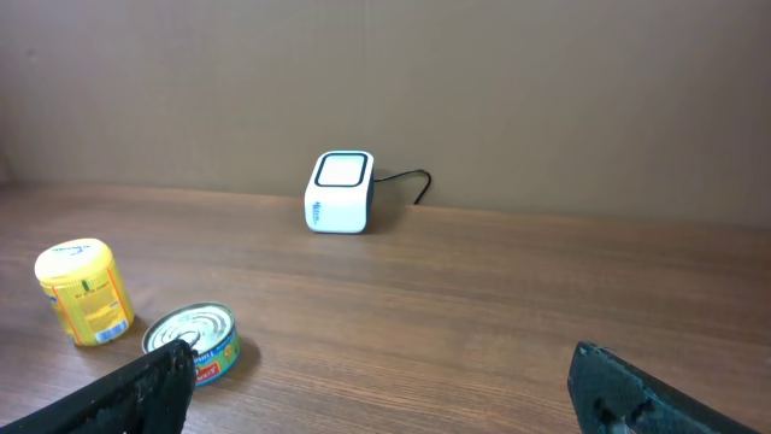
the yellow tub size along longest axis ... 10.3 centimeters
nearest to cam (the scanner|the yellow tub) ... the yellow tub
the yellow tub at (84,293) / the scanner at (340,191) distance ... 30.8 centimeters
